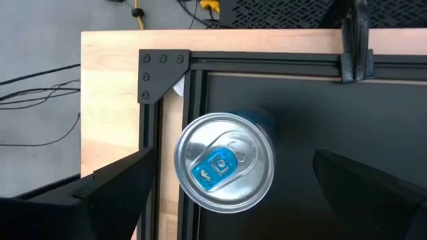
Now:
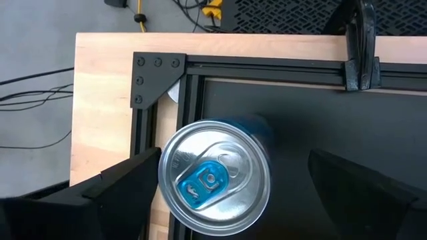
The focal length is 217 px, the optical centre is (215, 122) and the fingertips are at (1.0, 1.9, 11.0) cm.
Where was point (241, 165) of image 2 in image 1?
[248, 151]
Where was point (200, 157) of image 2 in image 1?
[211, 144]
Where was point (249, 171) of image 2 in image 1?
[255, 156]
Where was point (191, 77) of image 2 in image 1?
[195, 72]
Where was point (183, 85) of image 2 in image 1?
[188, 80]
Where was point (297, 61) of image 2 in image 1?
[296, 54]
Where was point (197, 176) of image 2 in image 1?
[209, 161]
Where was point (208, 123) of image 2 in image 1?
[218, 114]
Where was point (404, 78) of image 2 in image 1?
[396, 68]
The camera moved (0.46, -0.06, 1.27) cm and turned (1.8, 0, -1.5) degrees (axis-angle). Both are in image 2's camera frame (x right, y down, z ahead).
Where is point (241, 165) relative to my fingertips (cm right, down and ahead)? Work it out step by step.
Same point in image 1: (248, 151)
Lens distortion: small
Corrected for the turn = (248, 151) rotated by (-1.8, 0, 1.5) degrees = (247, 159)
Parallax in x = 247 − 241 = 6 px, too small to triangulate
Depth by eye ≈ 9.0 cm
Right of the camera = (x − centre x) × depth ÷ focal length = (241 − 215) × 9.0 ÷ 217 = 1.1 cm
Down from the camera = (y − centre y) × depth ÷ focal length = (165 − 122) × 9.0 ÷ 217 = 1.8 cm
Offset = (right, down, depth) − fingertips = (1.1, 1.8, 9.0) − (1.0, 1.9, 11.0) = (0.1, -0.1, -2.0) cm
Would closing now pinch that exact spot? yes
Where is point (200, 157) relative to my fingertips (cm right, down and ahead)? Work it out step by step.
Same point in image 1: (211, 144)
Lens distortion: small, but the shift is too small to rely on once the turn is undone
Depth by eye ≈ 9.8 cm
Right of the camera = (x − centre x) × depth ÷ focal length = (200 − 215) × 9.8 ÷ 217 = -0.7 cm
Down from the camera = (y − centre y) × depth ÷ focal length = (157 − 122) × 9.8 ÷ 217 = 1.6 cm
Offset = (right, down, depth) − fingertips = (-0.7, 1.6, 9.8) − (1.0, 1.9, 11.0) = (-1.7, -0.3, -1.2) cm
Would closing now pinch that exact spot? yes
